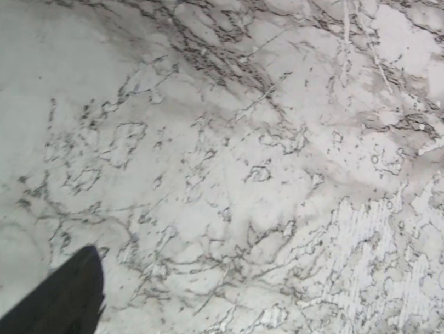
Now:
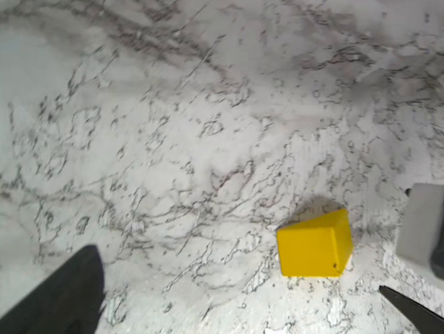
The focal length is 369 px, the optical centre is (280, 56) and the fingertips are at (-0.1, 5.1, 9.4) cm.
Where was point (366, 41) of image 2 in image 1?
[435, 111]
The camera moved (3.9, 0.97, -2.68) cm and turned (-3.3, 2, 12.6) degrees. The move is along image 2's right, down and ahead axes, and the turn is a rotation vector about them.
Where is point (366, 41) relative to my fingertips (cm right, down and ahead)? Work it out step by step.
Match in image 1: (435, 111)
Lens distortion: small
With the camera's turn undone = (435, 111) rotated by (3.3, -2, -12.6) degrees = (425, 56)
Disparity in x = 425 - 366 = 59 px
Pixels from centre = 425 - 280 = 145 px
Depth = (focal length · move right - pixels from centre · move ahead) / disparity = (369 · 3.9 - 145 · (-2.68)) / 59 = (1439.1 - (-388.6)) / 59 = 1827.7 / 59 = 31.0 cm
Right of the camera = (x - centre x) · depth / focal length = (366 - 280) · 31.0 / 369 = 7.2 cm
Down from the camera = (y - centre y) · depth / focal length = (41 - 56) · 31.0 / 369 = -1.3 cm
Offset = (right, down, depth) - fingertips = (7.2, -1.3, 31.0) - (-0.1, 5.1, 9.4) = (7.3, -6.4, 21.6) cm
Between the fingers? no
